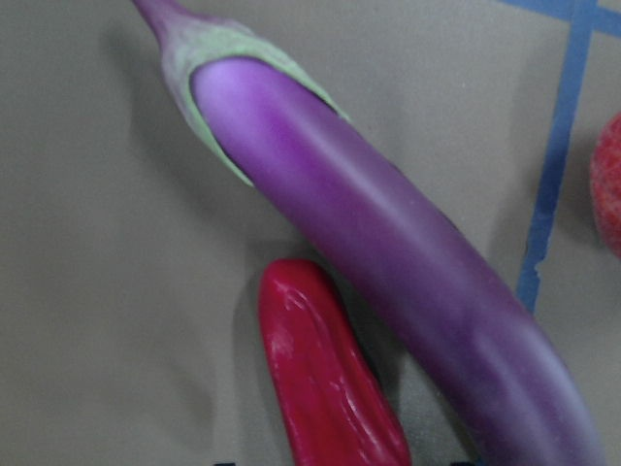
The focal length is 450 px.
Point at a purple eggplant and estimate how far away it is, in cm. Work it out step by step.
Pixel: (275, 126)
Edges: (333, 264), (417, 189)
Span in pixels = sqrt((417 - 333)^2 + (264 - 189)^2) = 113 px
Real span ≈ 3.5 cm
Distance = focal length * real span / span in pixels = 450 * 3.5 / 113 = 13.9 cm
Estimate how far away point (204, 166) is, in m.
0.162
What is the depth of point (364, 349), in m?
0.175
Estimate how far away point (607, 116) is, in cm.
18.2
